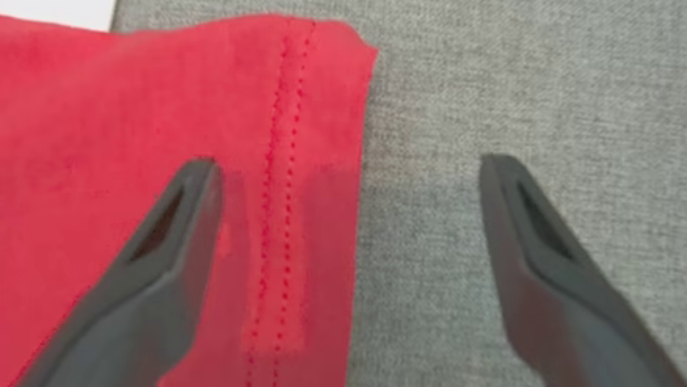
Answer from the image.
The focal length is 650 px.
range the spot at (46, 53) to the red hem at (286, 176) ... 2.2 inches
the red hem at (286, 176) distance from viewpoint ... 4.8 inches
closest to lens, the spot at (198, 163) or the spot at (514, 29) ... the spot at (198, 163)
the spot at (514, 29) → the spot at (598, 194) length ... 1.6 inches
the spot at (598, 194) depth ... 5.6 inches
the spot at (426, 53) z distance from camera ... 5.5 inches
